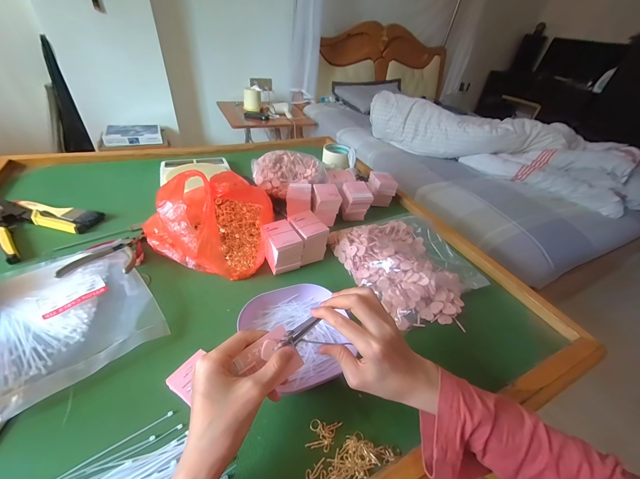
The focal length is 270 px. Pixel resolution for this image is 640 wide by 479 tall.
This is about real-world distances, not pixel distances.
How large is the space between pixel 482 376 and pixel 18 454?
0.544 meters

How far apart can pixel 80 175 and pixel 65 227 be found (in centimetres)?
21.6

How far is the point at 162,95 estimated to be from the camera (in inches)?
62.15

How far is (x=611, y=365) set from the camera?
1.237 m

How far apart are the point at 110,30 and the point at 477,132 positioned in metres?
1.808

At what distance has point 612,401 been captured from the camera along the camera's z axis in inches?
41.05

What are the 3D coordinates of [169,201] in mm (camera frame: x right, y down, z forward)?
(-234, -59, 422)

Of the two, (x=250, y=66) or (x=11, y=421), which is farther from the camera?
(x=250, y=66)

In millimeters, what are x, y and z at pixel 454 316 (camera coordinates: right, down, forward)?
(206, 118, 417)

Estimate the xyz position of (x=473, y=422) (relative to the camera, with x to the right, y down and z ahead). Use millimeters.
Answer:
(144, 172, 255)

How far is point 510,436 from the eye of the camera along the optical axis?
26.0 cm

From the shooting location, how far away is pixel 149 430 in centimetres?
28.0

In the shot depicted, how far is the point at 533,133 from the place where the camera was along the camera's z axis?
117.2cm

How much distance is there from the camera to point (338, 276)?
466mm

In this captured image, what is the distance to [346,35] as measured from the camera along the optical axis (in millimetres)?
1746

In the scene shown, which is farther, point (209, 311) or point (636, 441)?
point (636, 441)

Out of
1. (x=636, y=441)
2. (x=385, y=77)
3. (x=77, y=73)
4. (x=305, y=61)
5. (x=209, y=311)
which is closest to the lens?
(x=209, y=311)

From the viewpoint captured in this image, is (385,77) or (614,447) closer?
(614,447)

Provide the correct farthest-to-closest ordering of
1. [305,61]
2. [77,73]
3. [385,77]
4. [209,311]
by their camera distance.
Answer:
[385,77], [305,61], [77,73], [209,311]

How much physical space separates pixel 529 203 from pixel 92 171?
59.92 inches

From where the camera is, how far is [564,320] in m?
0.413

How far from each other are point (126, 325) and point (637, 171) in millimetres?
1802

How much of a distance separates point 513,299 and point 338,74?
6.113 feet
